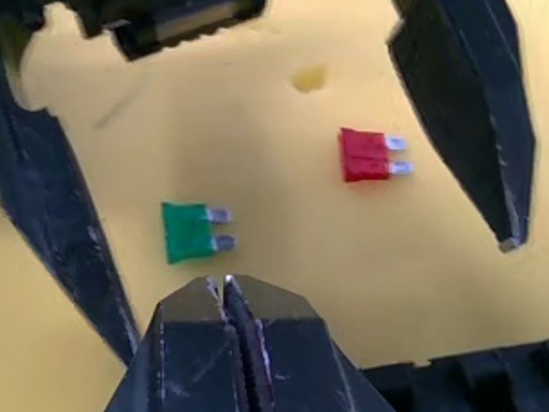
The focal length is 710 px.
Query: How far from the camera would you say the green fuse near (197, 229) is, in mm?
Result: The depth is 190 mm.
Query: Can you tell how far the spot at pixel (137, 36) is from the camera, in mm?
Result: Maybe 159 mm.
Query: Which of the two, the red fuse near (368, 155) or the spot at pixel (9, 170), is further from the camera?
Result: The red fuse near (368, 155) sits farther back.
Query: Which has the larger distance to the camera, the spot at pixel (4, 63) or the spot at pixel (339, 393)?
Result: The spot at pixel (4, 63) sits farther back.
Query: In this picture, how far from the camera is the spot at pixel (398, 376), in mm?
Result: Depth: 137 mm.
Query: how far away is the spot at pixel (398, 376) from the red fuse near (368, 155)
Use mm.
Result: ~88 mm
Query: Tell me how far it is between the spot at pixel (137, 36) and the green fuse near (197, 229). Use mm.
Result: roughly 55 mm
